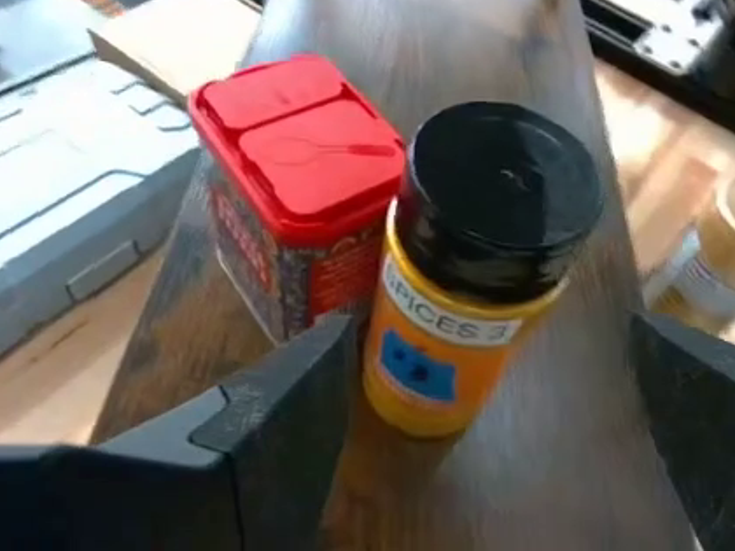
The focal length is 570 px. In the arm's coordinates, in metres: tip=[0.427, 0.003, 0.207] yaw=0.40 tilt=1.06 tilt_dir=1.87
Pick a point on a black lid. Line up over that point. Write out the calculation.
Black lid: pixel (497, 209)
Spot straight below the gripper: (411, 489)
Offset right in the picture ≈ -0.001 m
Offset up in the picture ≈ 0.022 m
Picture right, in the arm's axes = (cos(yaw), sin(yaw)) = (cos(0.40), sin(0.40)) = (0.921, 0.389)
Picture up, in the arm's axes = (-sin(yaw), cos(yaw)) = (-0.389, 0.921)
Move = offset right × picture right + offset up × picture up = -0.001 × (0.921, 0.389) + 0.022 × (-0.389, 0.921) = (-0.009, 0.020) m
New position = tip + move = (0.427, 0.003) + (-0.009, 0.020) = (0.418, 0.023) m
Length of the move = √((-0.009)² + 0.020²) = 0.022 m
Lined up to begin with (within 0.02 m)? 0.022 ≥ 0.02, so no
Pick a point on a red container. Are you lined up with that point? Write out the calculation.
Red container: pixel (303, 146)
Spot straight below the gripper: (411, 489)
Offset right in the picture ≈ -0.044 m
Offset up in the picture ≈ 0.062 m
Picture right, in the arm's axes = (cos(yaw), sin(yaw)) = (cos(0.40), sin(0.40)) = (0.921, 0.389)
Picture up, in the arm's axes = (-sin(yaw), cos(yaw)) = (-0.389, 0.921)
Move = offset right × picture right + offset up × picture up = -0.044 × (0.921, 0.389) + 0.062 × (-0.389, 0.921) = (-0.065, 0.040) m
New position = tip + move = (0.427, 0.003) + (-0.065, 0.040) = (0.362, 0.043) m
Length of the move = √((-0.065)² + 0.040²) = 0.076 m
Lined up (within 0.02 m)? 0.076 ≥ 0.02, so no
